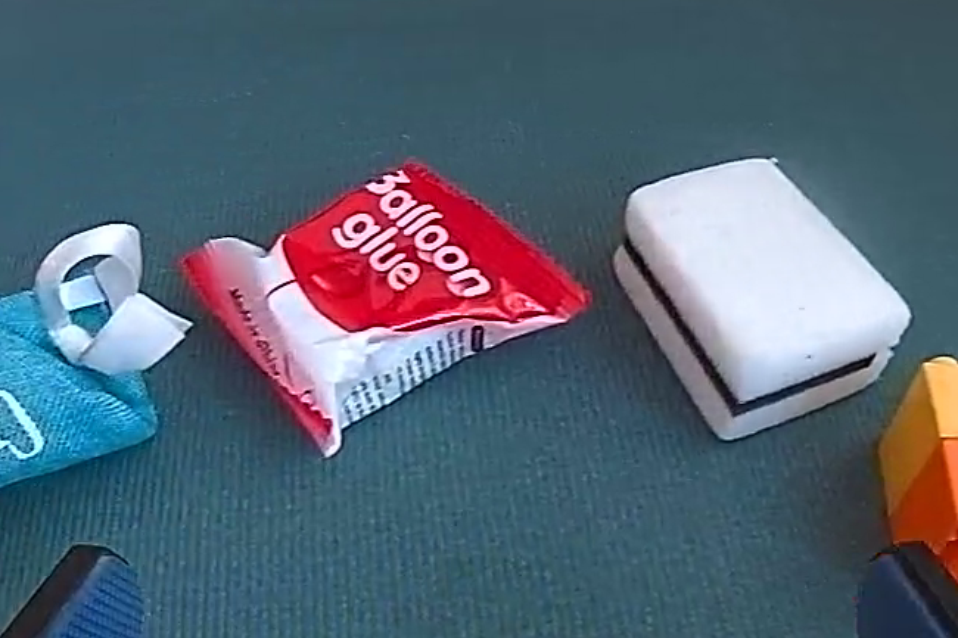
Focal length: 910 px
Q: Which direction, right or left, would a robot push the blue cloth pouch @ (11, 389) to get it to the red balloon-glue packet? Answer in JSON.
A: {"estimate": "right"}
Q: Would the robot find the white sponge block @ (773, 316) narrow enough for its fingers, which open to 2.4 cm? Answer in JSON.
A: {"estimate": false}
Q: Is the white sponge block @ (773, 316) found to the left or right of the red balloon-glue packet in this wrist-cam image? Answer in JSON.
A: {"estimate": "right"}
Q: Compared with the blue cloth pouch, is the red balloon-glue packet down or up in the picture? Answer in JSON.
A: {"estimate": "up"}
